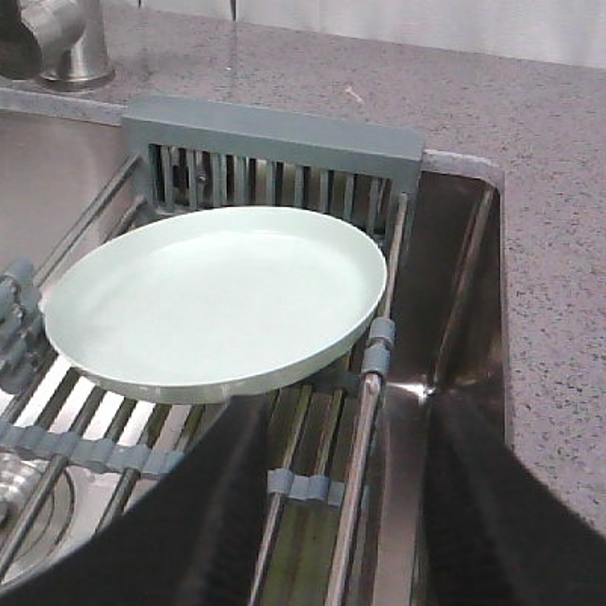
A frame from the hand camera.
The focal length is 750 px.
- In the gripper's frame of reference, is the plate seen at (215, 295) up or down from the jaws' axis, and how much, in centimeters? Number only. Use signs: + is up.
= -10
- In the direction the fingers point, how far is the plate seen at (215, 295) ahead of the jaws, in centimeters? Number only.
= 30
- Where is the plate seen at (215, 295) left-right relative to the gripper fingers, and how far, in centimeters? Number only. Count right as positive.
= -8
